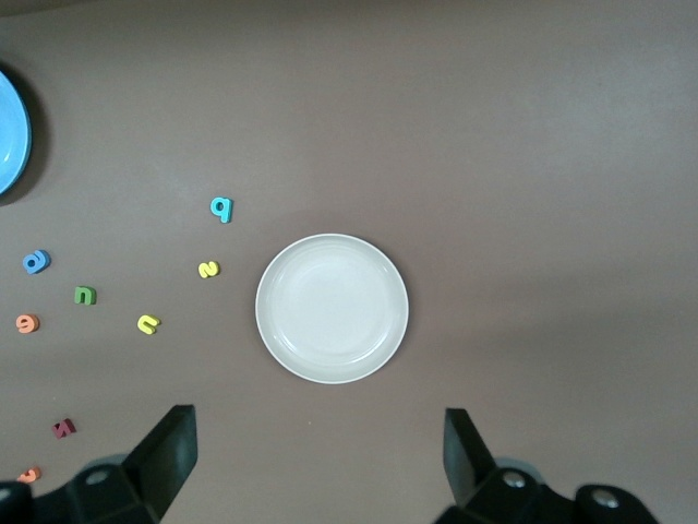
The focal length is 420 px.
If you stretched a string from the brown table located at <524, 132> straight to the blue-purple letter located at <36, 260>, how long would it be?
About 67.5 cm.

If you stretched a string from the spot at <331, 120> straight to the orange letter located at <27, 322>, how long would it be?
About 50.5 cm.

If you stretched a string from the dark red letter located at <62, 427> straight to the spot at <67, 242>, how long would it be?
About 26.7 cm.

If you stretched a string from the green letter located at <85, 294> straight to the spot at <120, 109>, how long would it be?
About 25.4 cm.

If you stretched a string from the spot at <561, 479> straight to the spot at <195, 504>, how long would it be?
About 52.8 cm.

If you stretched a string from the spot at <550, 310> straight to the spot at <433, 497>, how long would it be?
About 31.2 cm.

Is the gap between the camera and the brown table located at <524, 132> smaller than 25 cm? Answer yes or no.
No.

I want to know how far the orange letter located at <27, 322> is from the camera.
About 58.5 cm.

